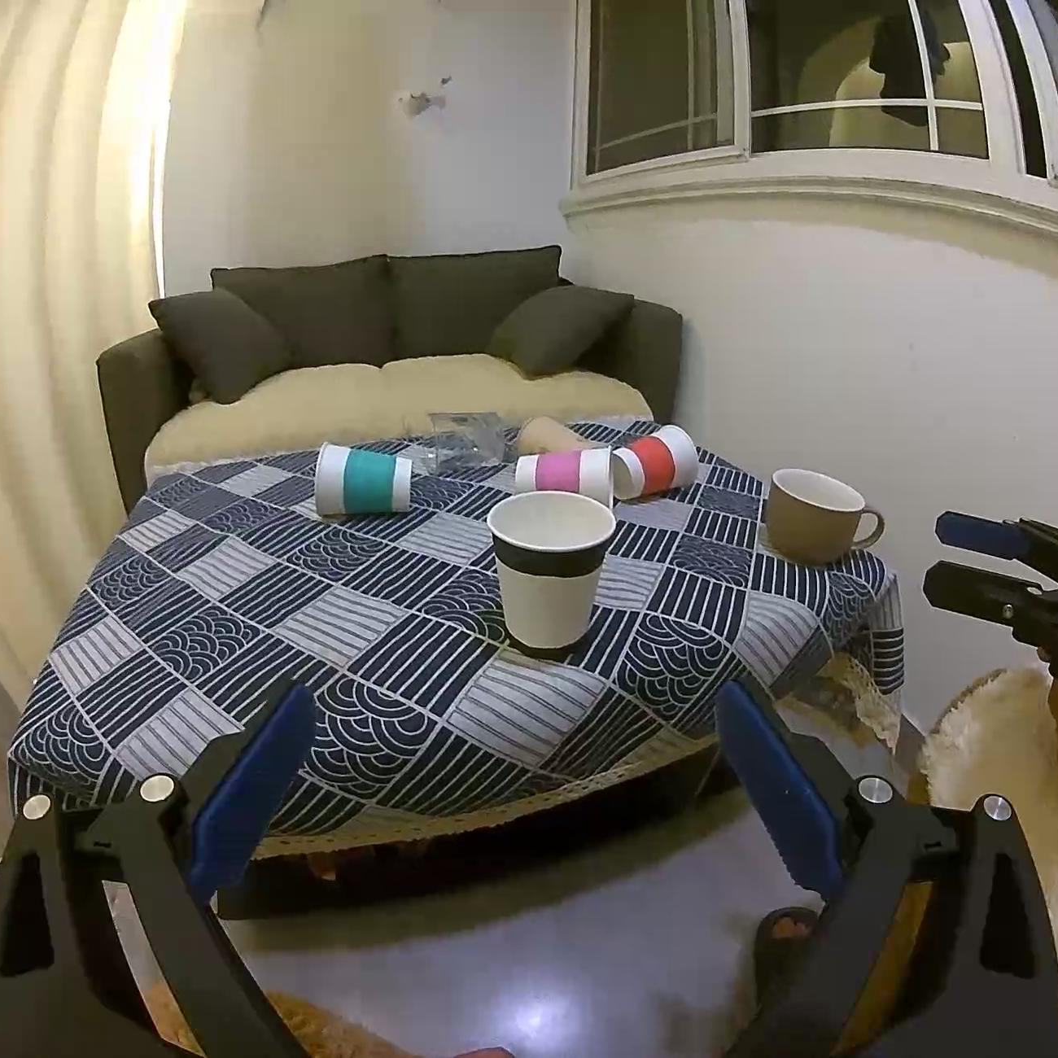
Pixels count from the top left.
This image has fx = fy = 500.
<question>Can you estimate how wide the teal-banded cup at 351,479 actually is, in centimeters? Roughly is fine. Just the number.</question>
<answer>6</answer>
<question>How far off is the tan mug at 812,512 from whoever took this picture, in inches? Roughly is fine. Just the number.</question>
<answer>16</answer>
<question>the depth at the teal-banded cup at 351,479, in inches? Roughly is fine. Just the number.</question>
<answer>18</answer>
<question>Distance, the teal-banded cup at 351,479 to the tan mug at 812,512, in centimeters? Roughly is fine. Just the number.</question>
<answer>43</answer>
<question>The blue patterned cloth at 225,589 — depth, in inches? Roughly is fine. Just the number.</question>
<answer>15</answer>
